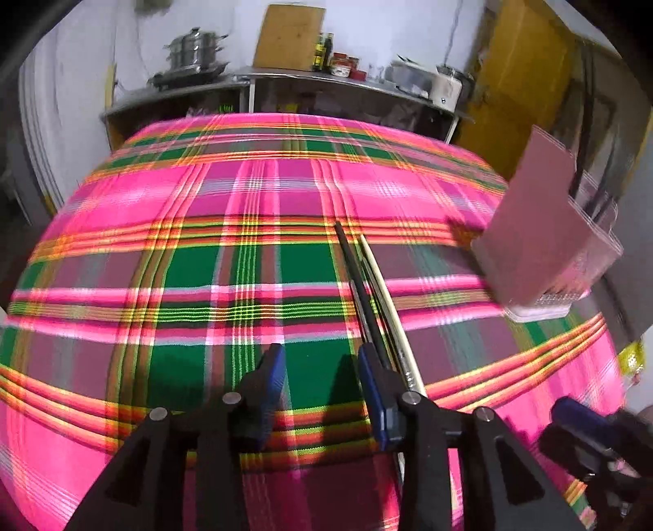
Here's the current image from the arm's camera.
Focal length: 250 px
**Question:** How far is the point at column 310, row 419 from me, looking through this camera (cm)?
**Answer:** approximately 11 cm

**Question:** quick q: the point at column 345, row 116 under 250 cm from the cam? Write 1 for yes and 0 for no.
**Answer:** 1

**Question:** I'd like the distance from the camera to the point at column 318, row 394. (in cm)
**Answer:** approximately 12 cm

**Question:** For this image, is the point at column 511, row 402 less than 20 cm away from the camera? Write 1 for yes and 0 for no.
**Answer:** 1

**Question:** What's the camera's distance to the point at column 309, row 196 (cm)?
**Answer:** approximately 22 cm

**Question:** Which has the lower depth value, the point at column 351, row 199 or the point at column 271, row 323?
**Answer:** the point at column 271, row 323

